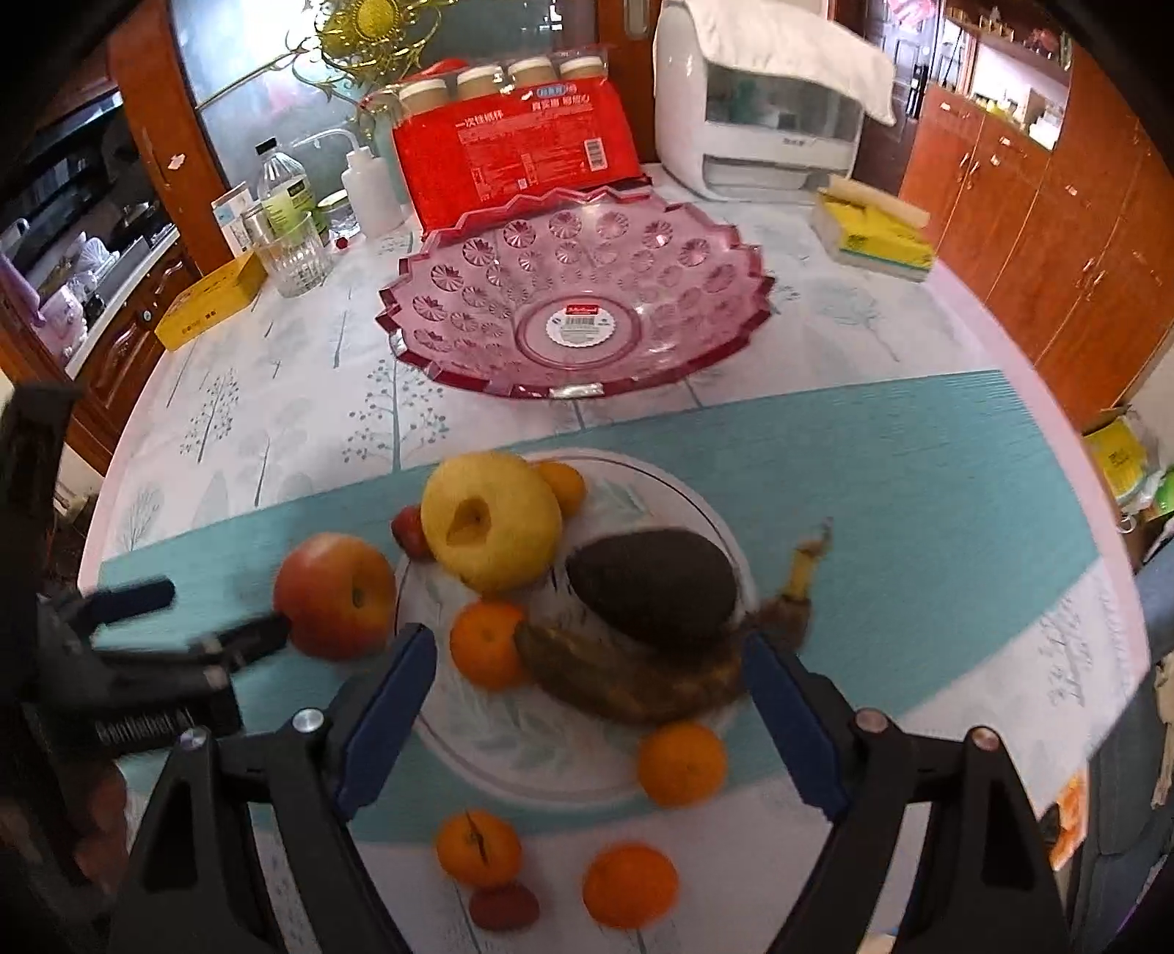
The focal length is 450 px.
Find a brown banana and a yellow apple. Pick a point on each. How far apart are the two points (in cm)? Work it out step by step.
Brown banana: at (631, 679), depth ≈ 18.0 cm
Yellow apple: at (491, 522), depth ≈ 19.6 cm
Gap across the image ≈ 9.0 cm
Depth gap = 19.6 − 18.0 = 1.6 cm
Straight-line distance = √(gap across the image² + depth gap²) = √(9.0² + 1.6²) = 9.1 cm
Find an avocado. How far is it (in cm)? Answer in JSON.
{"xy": [653, 587], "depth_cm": 19.2}
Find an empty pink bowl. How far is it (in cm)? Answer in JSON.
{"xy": [580, 293], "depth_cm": 35.6}
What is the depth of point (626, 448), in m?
0.279
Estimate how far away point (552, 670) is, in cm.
17.5
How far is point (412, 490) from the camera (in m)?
0.273
